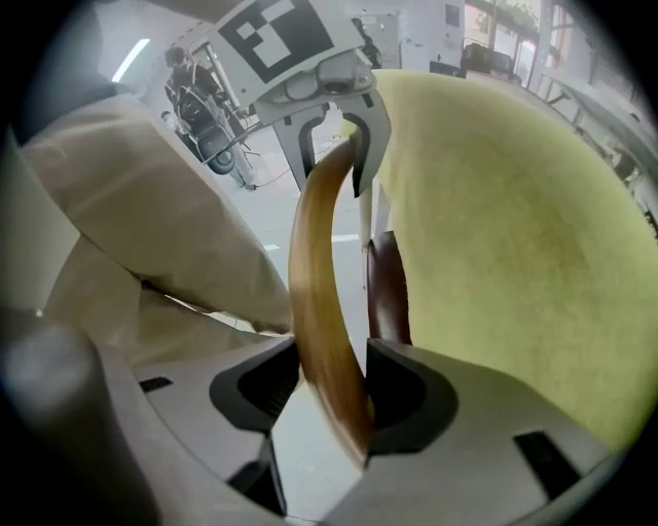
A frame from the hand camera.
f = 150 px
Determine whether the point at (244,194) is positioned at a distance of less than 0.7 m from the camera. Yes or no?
no
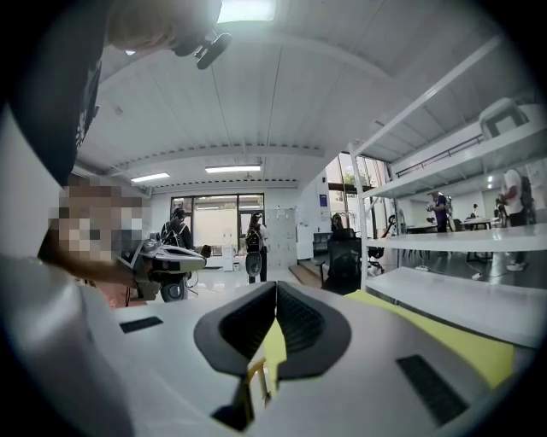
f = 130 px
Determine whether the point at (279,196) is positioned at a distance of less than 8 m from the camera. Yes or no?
yes
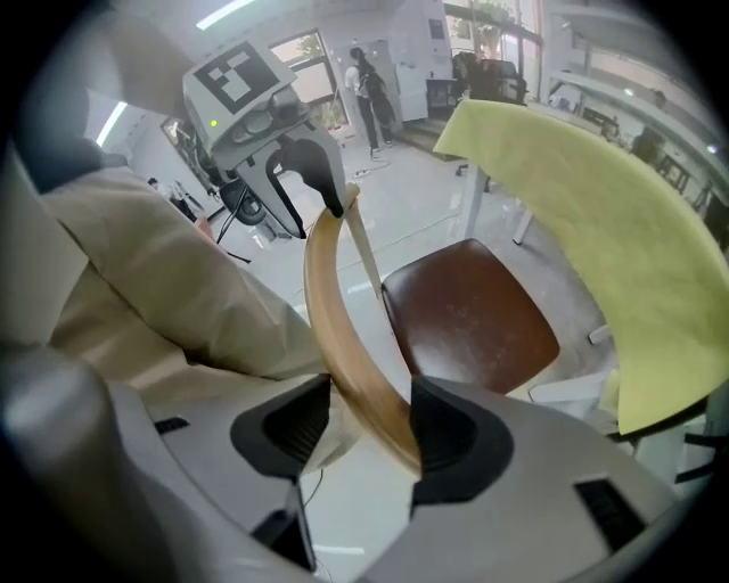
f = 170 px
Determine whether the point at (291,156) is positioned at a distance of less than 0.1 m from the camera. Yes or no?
no
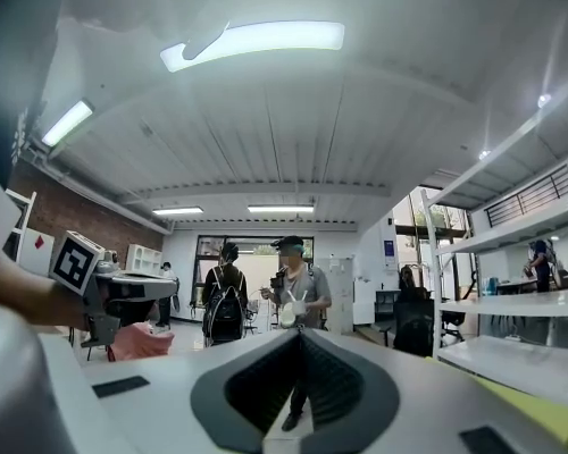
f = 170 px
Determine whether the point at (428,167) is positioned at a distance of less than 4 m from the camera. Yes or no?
yes
